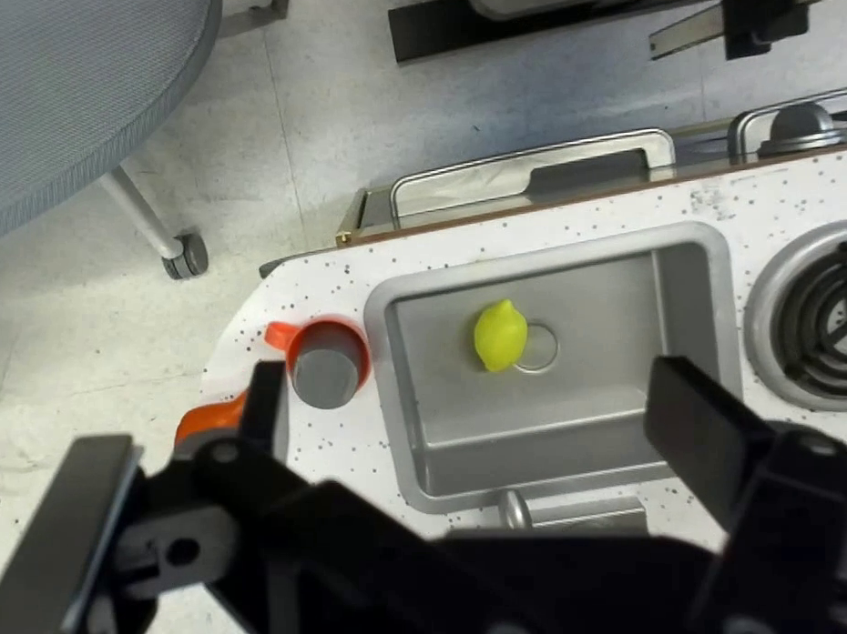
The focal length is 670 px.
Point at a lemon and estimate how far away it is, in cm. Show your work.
Location: (502, 327)
Edges: (486, 307), (514, 363)
Apparent size = √((514 − 486)² + (363 − 307)²) = 63 px
Real size ≈ 4.9 cm
Depth = focal length × real size / apparent size = 670 × 4.9 / 63 = 52.1 cm
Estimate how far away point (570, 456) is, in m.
0.530
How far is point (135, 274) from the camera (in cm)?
105.3
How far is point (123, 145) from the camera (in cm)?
57.5
